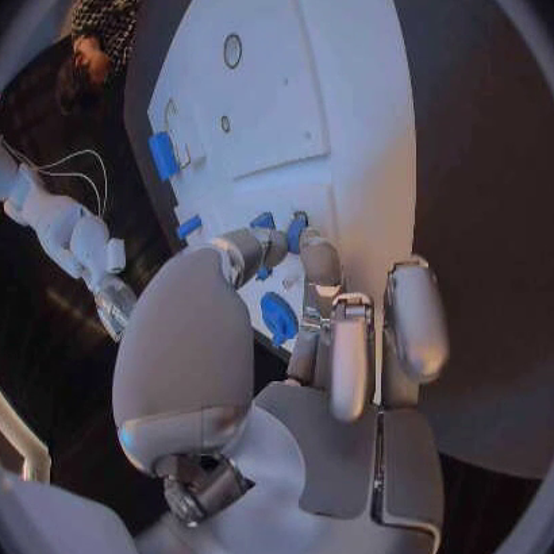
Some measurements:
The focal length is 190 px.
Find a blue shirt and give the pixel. This image doesn't seem to have a blue shirt in it.
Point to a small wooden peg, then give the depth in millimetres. I can't spot any small wooden peg.
